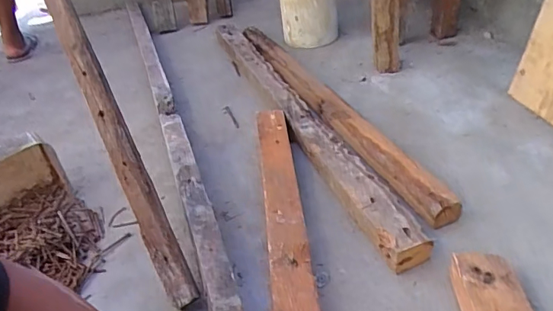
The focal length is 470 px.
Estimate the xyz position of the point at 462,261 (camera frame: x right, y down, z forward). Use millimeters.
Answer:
(250, 141, 633)

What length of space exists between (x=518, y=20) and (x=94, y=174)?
1175mm

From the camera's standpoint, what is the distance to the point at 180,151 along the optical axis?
36.17 inches

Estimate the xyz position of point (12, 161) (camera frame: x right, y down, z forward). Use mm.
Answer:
(-526, 11, 942)

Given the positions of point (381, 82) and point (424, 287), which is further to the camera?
point (381, 82)

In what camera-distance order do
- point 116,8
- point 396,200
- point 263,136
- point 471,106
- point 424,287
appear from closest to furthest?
1. point 424,287
2. point 396,200
3. point 263,136
4. point 471,106
5. point 116,8

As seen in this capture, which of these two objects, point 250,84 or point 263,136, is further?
point 250,84

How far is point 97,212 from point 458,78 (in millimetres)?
902

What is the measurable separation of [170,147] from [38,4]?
1.863 m

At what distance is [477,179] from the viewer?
0.858m

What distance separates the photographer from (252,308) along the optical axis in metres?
0.656

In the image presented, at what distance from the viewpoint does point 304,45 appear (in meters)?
1.506

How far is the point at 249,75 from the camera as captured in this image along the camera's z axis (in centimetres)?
129.3

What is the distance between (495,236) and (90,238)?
670mm

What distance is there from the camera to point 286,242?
0.700 m

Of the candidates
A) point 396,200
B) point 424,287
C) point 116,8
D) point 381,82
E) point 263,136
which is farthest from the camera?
point 116,8

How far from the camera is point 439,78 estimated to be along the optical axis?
1.207 m

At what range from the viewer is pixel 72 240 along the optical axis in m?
0.808

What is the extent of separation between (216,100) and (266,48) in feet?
0.806

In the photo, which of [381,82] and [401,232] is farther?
[381,82]

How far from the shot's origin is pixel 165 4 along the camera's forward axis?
1.789 m

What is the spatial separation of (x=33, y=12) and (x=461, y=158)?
2196 millimetres

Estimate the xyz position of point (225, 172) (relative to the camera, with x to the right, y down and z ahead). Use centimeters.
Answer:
(-10.2, 3.5, 95.5)
